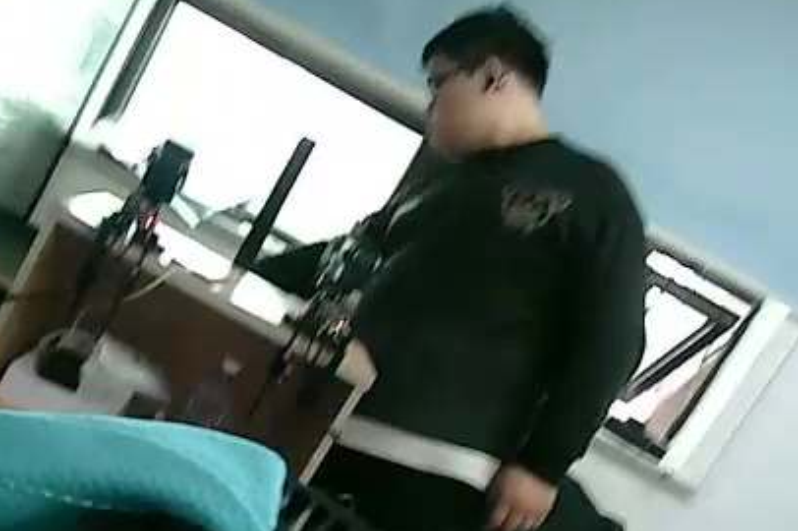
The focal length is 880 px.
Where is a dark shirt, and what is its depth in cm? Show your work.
Location: (498, 321)
Edges: (451, 442), (554, 138)
Apparent size = √((554 − 451)² + (442 − 138)²) = 321 px
Real size ≈ 51.4 cm
Distance = focal length × real size ÷ apparent size = 880 × 51.4 ÷ 321 = 140.9 cm
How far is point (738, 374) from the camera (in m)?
2.55
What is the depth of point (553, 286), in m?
1.39
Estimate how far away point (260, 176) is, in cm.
259.0
